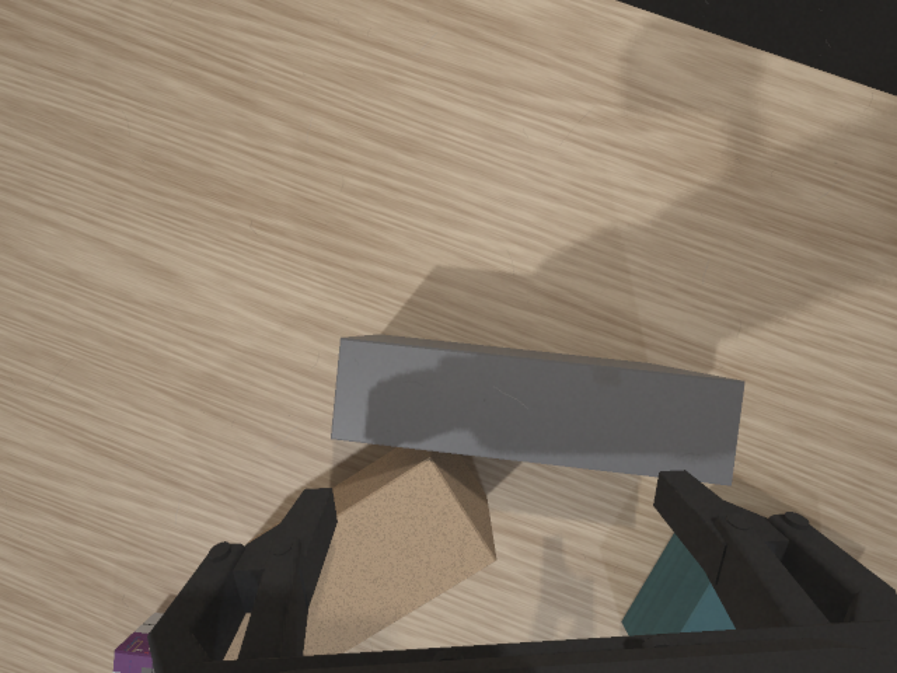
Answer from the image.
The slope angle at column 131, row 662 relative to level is 1°.
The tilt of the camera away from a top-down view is 2°.
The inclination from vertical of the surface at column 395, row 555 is 90°.
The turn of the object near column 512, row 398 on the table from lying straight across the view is 6°.
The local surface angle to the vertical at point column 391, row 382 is 90°.
